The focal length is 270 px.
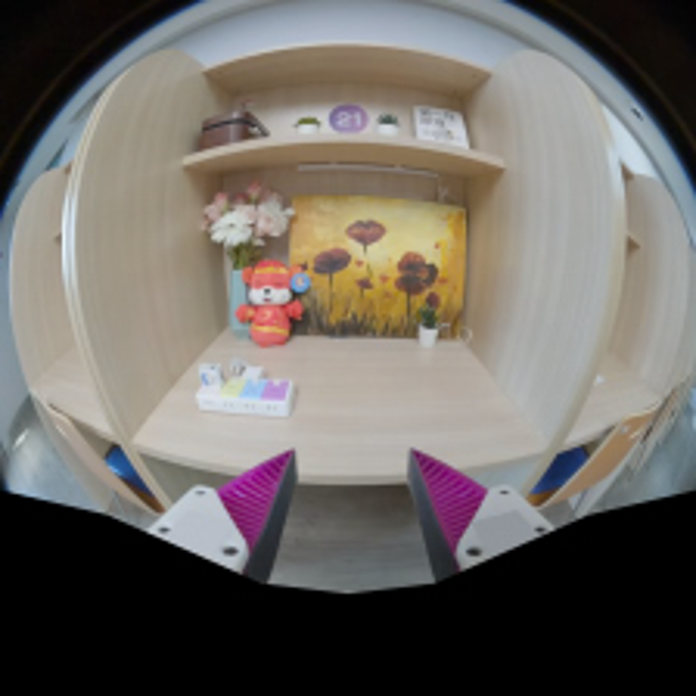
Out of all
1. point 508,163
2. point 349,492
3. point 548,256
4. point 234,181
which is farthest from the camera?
point 349,492

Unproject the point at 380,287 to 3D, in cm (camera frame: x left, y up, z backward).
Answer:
(-8.9, 16.6, -74.0)

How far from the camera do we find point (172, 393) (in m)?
0.506

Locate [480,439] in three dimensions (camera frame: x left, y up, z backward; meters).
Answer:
(-0.227, -0.159, -0.411)

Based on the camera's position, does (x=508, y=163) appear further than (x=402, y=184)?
No

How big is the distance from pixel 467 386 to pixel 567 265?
0.341 meters

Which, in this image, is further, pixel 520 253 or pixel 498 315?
pixel 498 315

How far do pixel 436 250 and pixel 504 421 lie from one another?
0.492m

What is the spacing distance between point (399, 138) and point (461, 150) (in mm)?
137

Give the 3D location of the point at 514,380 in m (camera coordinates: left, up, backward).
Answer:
(-0.351, -0.071, -0.497)

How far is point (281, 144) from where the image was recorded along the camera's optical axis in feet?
1.409

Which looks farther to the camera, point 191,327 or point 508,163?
point 191,327

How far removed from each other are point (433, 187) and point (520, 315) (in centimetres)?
47.2

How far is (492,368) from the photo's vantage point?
59.4 centimetres

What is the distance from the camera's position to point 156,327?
18.49 inches

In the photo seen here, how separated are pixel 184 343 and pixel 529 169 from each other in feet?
2.863

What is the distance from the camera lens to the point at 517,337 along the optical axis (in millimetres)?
490

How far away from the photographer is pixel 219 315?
0.782m

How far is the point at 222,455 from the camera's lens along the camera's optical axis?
1.224 feet

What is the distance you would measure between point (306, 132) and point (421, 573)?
1443 millimetres

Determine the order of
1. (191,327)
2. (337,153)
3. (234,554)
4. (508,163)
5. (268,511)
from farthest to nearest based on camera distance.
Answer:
(191,327)
(337,153)
(508,163)
(268,511)
(234,554)

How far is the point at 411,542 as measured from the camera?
86.9 centimetres

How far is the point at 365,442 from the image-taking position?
1.367 feet
